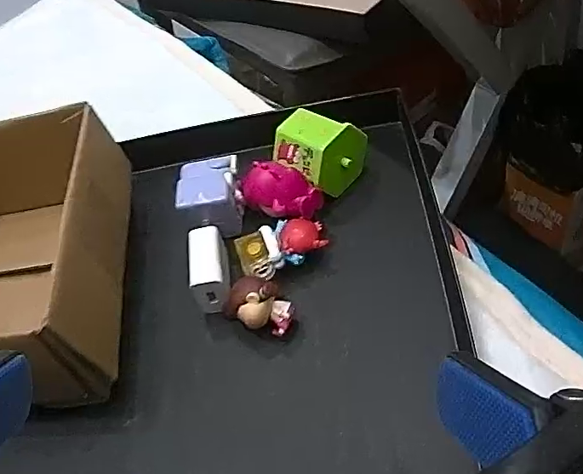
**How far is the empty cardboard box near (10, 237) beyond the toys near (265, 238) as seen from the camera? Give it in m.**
0.065

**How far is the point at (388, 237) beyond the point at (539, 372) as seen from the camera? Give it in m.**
0.088

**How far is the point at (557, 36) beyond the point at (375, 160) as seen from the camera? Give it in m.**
0.284

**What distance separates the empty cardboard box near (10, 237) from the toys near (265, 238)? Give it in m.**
0.225

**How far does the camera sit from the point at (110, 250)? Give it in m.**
0.408

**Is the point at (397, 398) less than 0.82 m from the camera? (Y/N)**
Y.

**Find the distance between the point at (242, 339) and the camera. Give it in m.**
0.411

